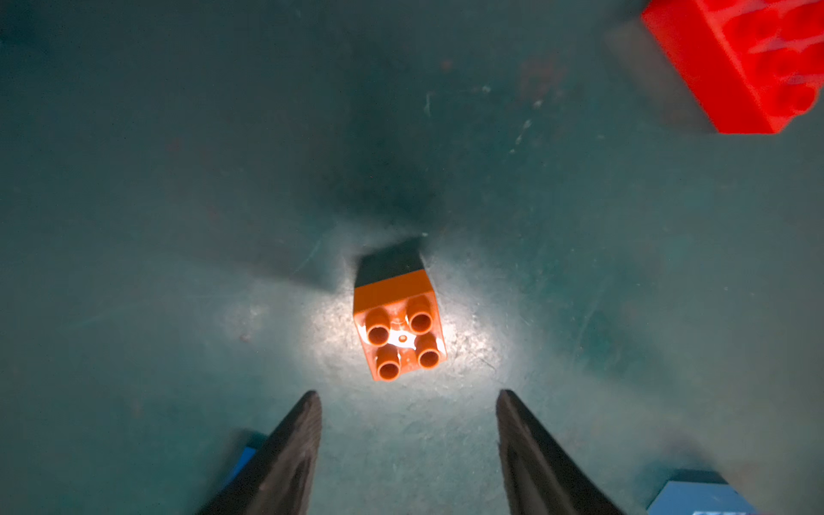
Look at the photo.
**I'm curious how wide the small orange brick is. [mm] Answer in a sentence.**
The span of the small orange brick from edge to edge is 31 mm.

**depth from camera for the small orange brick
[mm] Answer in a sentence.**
From the viewpoint of this photo, the small orange brick is 108 mm away.

